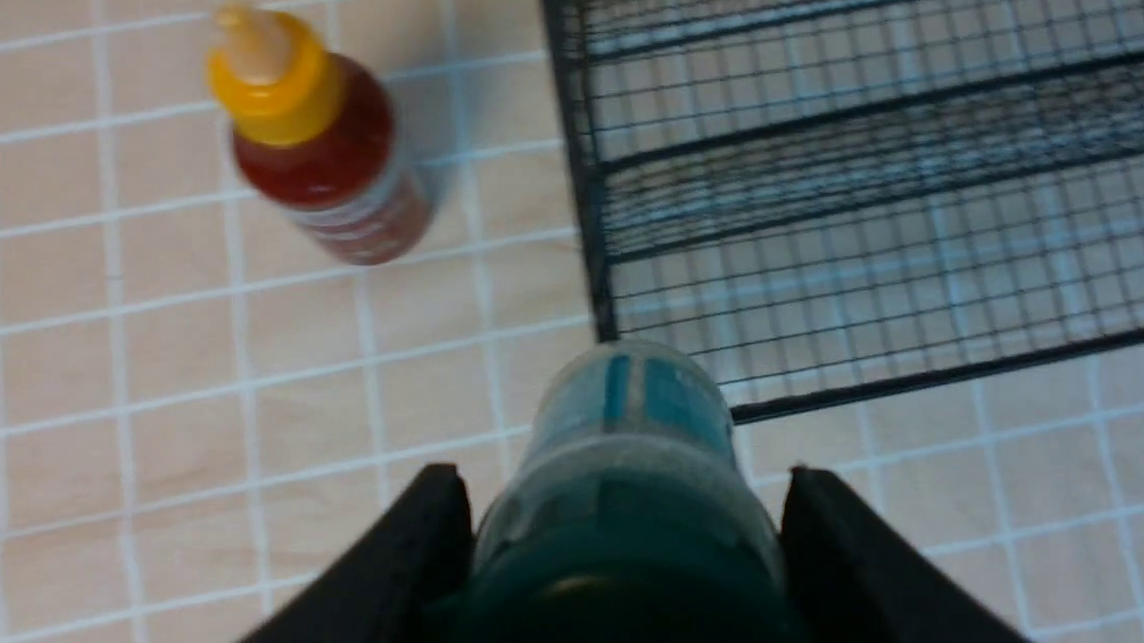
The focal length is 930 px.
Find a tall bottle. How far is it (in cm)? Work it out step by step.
Location: (318, 146)
Opposite edges: (259, 192), (365, 70)
Apparent size = √((365 - 259)² + (192 - 70)²) = 162 px
Actual size ≈ 5.0 cm
Distance from the camera = focal length · actual size / apparent size = 930 · 5.0 / 162 = 28.7 cm
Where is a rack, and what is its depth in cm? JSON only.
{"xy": [914, 120], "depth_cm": 39.6}
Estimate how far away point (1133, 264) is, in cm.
39.4
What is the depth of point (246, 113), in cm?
24.6
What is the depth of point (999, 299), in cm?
38.8
